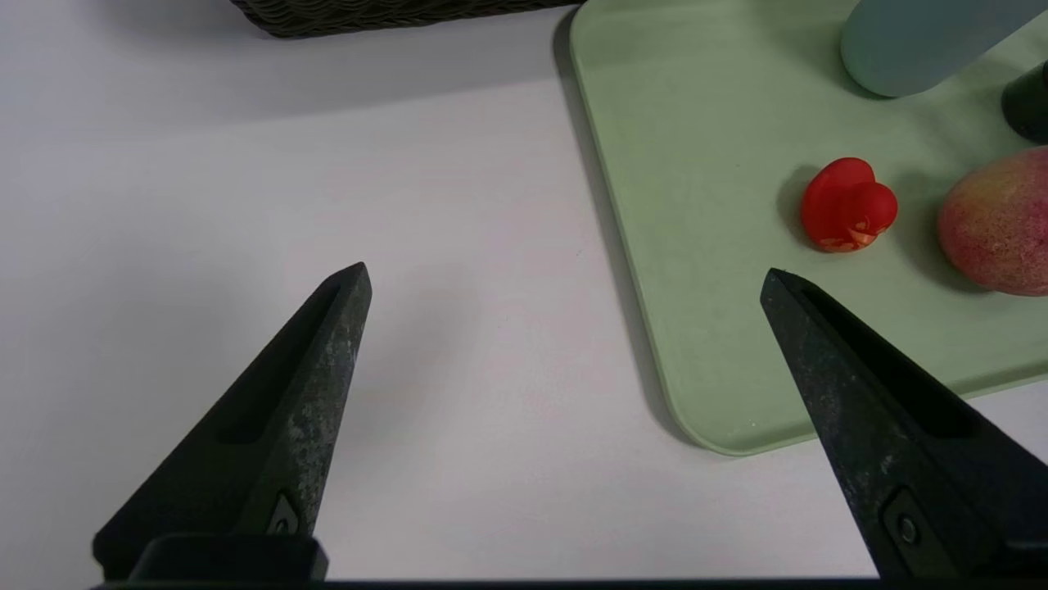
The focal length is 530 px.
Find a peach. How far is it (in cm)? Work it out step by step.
Position in the image: (995, 207)
Edges: (993, 162), (993, 289)
Size in the image = 289 − 162 = 127 px
Real size ≈ 6.5 cm
Distance = focal length × real size / size in the image = 530 × 6.5 / 127 = 27.1 cm
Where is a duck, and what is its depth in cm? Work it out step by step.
Position in the image: (849, 206)
Edges: (817, 175), (873, 241)
Size in the image = √((873 − 817)² + (241 − 175)²) = 87 px
Real size ≈ 4.6 cm
Distance = focal length × real size / size in the image = 530 × 4.6 / 87 = 28.0 cm
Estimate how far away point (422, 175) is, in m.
0.28
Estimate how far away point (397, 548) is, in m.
0.24
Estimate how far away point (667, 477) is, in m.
0.26
